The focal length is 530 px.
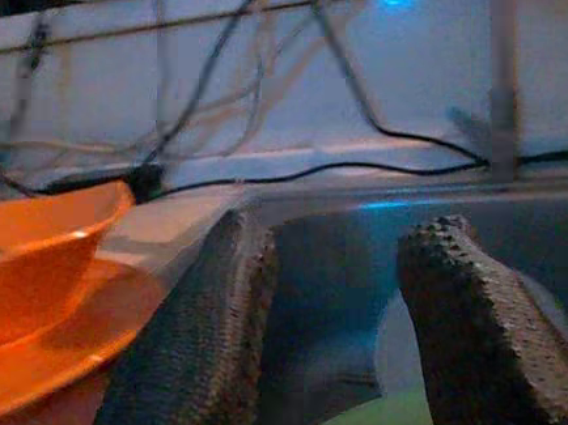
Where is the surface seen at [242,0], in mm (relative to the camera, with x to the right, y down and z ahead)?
(-45, -231, 567)

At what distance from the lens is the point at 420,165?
57.6 centimetres

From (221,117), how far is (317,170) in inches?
5.34

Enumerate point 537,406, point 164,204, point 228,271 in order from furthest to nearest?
point 164,204
point 228,271
point 537,406

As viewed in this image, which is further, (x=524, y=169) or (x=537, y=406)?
(x=524, y=169)

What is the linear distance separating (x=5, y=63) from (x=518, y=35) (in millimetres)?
634

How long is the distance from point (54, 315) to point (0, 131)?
0.533m

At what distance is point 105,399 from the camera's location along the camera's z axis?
0.066 meters

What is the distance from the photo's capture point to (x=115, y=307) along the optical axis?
1.063 feet

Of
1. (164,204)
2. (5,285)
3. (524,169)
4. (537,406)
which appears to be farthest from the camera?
(164,204)

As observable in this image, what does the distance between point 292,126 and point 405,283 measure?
53.5cm

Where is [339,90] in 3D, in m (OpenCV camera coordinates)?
(0.063, -0.139, 0.594)

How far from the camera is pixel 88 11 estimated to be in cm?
62.6

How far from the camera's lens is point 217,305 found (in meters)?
0.073

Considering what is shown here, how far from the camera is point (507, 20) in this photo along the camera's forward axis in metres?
0.474

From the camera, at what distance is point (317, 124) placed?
61.6 cm

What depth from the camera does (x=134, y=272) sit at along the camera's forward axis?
37.4 cm

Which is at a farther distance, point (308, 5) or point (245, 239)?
point (308, 5)

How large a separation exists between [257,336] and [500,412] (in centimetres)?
3.5

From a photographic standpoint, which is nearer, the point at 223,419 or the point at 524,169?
the point at 223,419

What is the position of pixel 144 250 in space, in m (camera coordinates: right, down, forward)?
(-0.124, 0.034, 0.477)

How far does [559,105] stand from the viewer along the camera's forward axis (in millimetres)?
536

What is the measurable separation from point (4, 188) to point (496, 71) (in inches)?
24.86
